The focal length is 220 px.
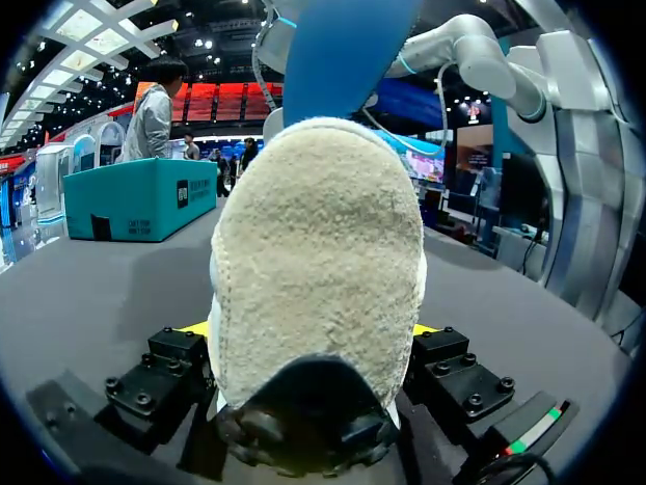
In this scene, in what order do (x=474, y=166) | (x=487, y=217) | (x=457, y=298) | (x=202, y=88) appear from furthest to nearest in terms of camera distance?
(x=202, y=88) > (x=474, y=166) > (x=487, y=217) > (x=457, y=298)

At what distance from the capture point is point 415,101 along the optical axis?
2.710m

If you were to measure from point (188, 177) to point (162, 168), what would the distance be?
11.5 centimetres

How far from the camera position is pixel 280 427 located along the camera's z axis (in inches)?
1.47

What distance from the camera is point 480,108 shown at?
2923 millimetres

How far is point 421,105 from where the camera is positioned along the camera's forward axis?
8.978 ft

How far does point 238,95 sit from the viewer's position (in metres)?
4.111

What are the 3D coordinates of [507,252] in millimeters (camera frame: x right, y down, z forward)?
(983, 58, 865)

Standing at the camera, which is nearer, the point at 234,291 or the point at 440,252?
the point at 234,291

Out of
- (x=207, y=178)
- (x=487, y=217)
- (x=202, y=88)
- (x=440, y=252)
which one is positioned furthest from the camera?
(x=202, y=88)

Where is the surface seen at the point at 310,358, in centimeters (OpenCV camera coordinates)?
(-0.3, 2.6, 4.5)

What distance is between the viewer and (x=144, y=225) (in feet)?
0.908

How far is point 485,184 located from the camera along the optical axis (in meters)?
1.990

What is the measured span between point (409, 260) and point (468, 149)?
182.34 inches

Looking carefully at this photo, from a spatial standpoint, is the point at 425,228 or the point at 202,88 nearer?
the point at 425,228

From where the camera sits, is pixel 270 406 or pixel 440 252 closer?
pixel 270 406

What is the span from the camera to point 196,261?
0.251m

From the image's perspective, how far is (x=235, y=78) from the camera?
154.07 inches

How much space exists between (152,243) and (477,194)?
3030mm

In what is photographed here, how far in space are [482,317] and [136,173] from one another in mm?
503

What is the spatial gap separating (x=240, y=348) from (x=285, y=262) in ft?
0.081

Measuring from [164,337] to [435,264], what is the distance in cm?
33.4

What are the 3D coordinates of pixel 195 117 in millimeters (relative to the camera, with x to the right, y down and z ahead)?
(-3068, -3021, 4043)
